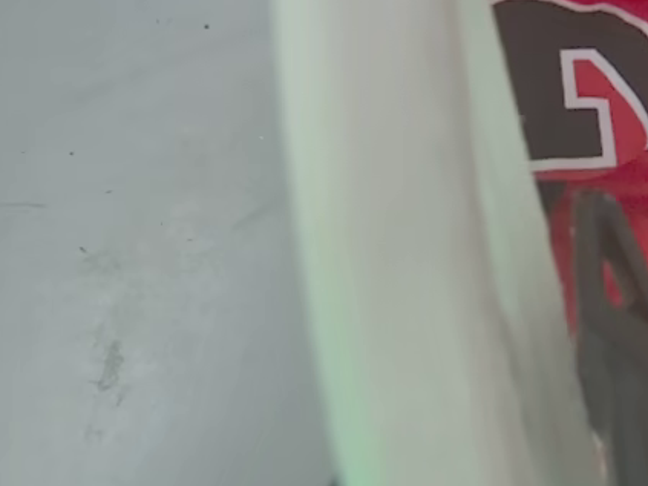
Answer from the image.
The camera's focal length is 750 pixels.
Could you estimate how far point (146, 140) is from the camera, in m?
0.332 meters

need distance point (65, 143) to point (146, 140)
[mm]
31 millimeters

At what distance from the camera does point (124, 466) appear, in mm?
317 millimeters

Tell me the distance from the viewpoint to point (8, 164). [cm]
34.1 centimeters

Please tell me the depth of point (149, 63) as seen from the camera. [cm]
32.7 centimeters

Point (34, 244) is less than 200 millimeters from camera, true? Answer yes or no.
no

